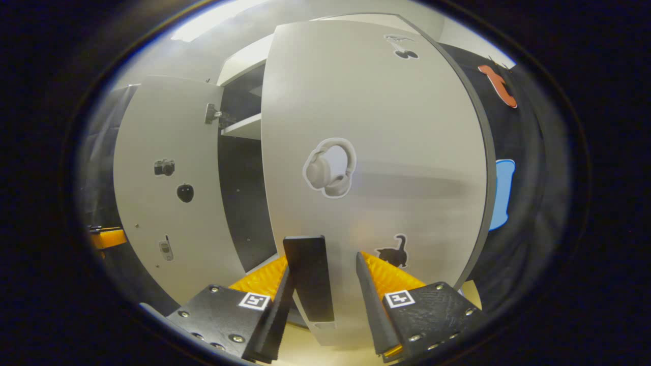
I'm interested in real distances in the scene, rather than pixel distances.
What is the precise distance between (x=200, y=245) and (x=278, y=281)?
0.283 meters

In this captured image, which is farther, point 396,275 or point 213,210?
point 213,210

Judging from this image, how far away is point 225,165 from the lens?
1.133ft

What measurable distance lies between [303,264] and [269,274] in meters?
0.034

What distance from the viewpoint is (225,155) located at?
0.346 meters

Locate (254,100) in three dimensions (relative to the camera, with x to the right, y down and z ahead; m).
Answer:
(-0.234, -0.319, 0.421)

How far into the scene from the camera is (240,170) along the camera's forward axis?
0.398 metres

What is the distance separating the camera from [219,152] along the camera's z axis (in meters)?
0.327

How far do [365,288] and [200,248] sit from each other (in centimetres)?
33.6

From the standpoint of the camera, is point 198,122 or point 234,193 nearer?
point 198,122

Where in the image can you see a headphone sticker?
(330,167)

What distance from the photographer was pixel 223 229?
310 mm

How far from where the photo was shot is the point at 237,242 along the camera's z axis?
0.360 m

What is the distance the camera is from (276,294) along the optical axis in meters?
0.080

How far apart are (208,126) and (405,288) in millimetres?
442

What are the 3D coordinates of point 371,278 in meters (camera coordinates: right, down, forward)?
(0.032, 0.074, 0.097)

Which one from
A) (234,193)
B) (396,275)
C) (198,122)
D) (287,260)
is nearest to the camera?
(396,275)

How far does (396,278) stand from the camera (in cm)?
9.4
